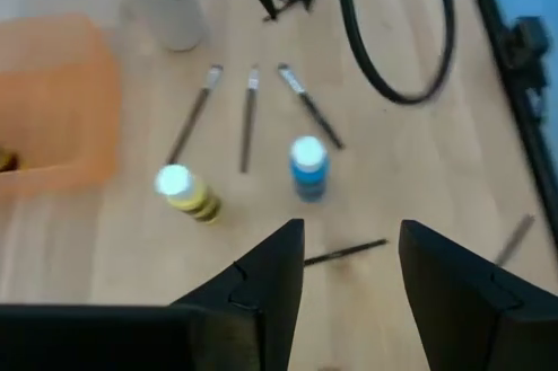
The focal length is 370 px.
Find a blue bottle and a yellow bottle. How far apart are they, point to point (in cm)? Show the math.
Blue bottle: pixel (307, 157), depth ≈ 30.2 cm
Yellow bottle: pixel (190, 195), depth ≈ 30.7 cm
Offset across the image ≈ 10.4 cm
Depth offset = 30.7 − 30.2 = 0.5 cm
Straight-line distance = √(offset across the image² + depth offset²) = √(10.4² + 0.5²) = 10.4 cm
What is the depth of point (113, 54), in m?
0.46
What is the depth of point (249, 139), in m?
0.42
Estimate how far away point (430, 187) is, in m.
0.40
